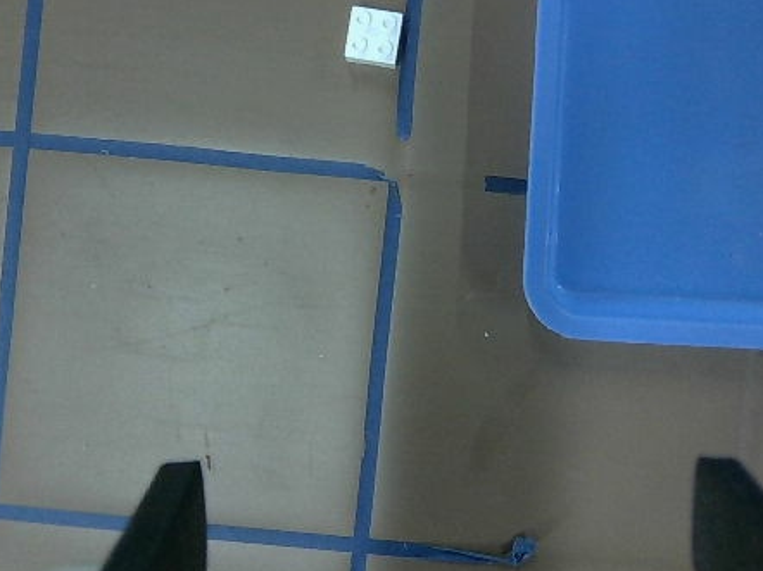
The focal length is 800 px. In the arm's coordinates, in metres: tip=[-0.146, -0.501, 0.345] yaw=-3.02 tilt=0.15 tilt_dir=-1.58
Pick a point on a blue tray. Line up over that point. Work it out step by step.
Blue tray: at (734, 168)
Spot straight below the gripper: (405, 288)
Offset right in the image ~ 0.211 m
Offset up in the image ~ 0.073 m
Image right, in the arm's axes = (cos(yaw), sin(yaw)) = (cos(-3.02), sin(-3.02)) = (-0.993, -0.121)
Image up, in the arm's axes = (-sin(yaw), cos(yaw)) = (0.121, -0.993)
Move = offset right * image right + offset up * image up = 0.211 * (-0.993, -0.121) + 0.073 * (0.121, -0.993) = (-0.201, -0.098) m
Goal = tip + move = (-0.146, -0.501) + (-0.201, -0.098) = (-0.347, -0.599) m
Distance to move = sqrt((-0.201)**2 + (-0.098)**2) = 0.224 m
Lined up already (within 0.02 m)? 0.224 >= 0.02, so no
